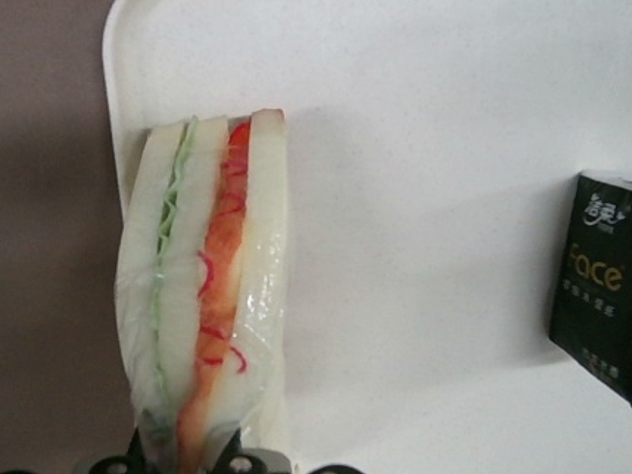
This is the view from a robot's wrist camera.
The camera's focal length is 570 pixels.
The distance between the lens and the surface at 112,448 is 0.240 metres.
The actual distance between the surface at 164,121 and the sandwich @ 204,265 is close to 0.087 metres.
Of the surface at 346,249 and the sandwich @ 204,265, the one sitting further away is the surface at 346,249.
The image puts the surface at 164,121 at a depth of 0.204 metres.
